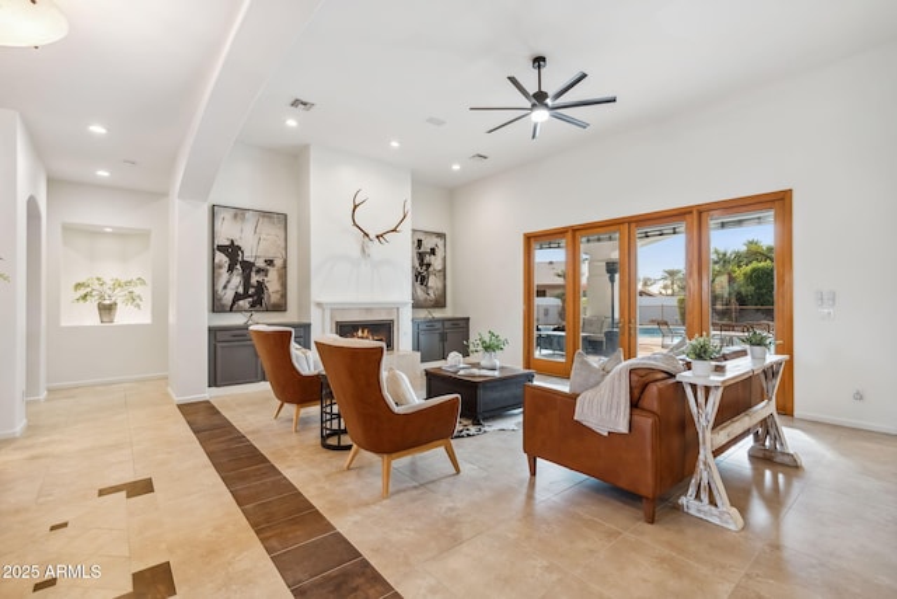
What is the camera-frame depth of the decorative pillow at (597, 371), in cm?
271.9
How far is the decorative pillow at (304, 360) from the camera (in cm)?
414.8
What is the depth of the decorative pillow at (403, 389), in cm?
297.3
